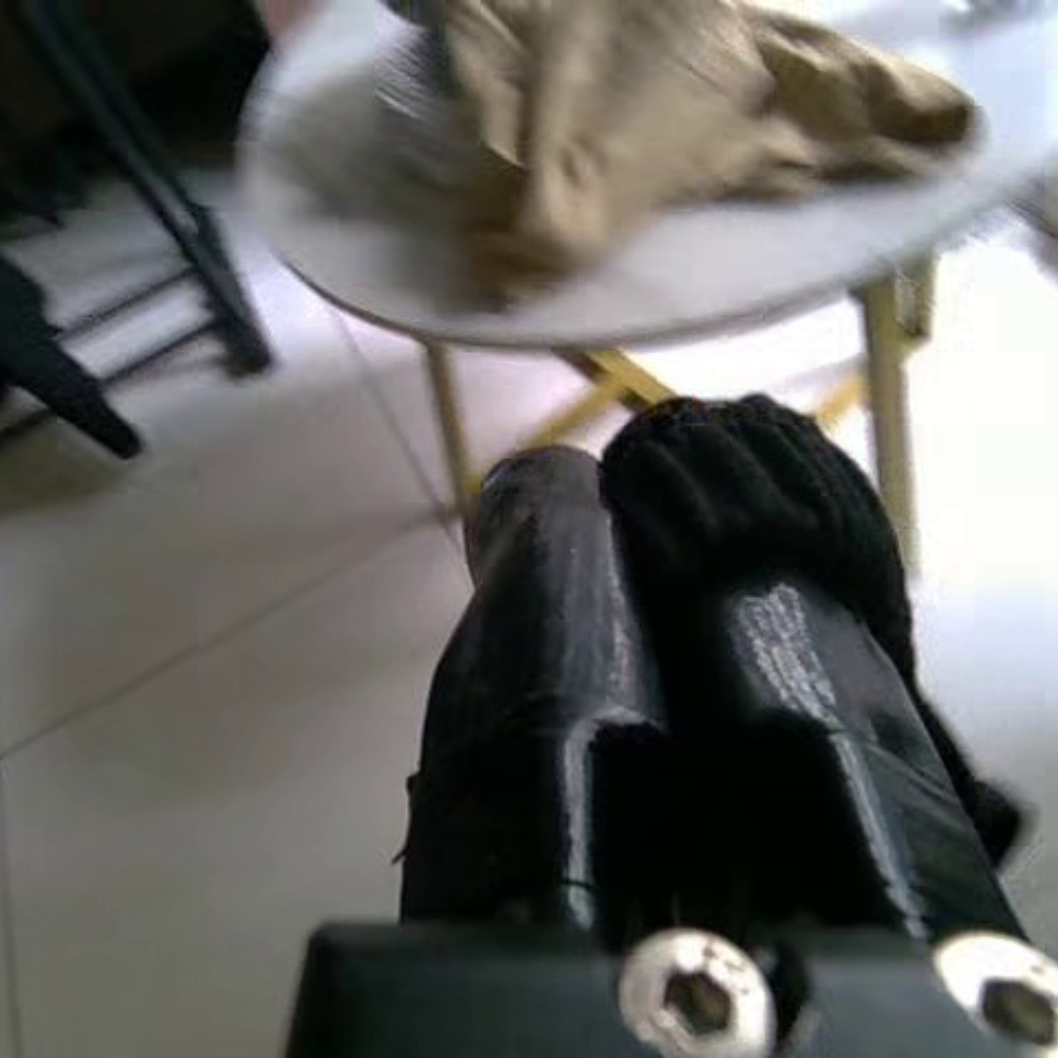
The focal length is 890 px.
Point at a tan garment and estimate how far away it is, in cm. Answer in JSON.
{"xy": [616, 109], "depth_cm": 42.5}
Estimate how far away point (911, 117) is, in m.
0.423
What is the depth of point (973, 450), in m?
0.904
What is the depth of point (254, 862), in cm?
85.6
